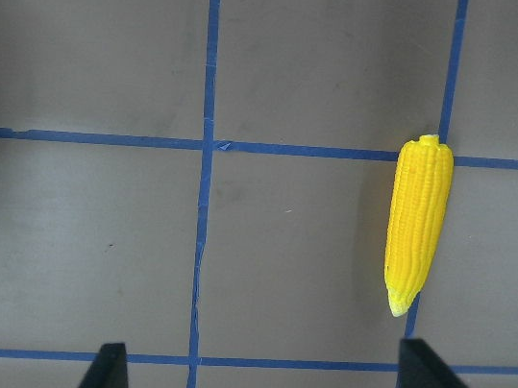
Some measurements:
fingers to the corn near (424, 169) how far
Measure in centimeters. Digits only.
Answer: 31.4
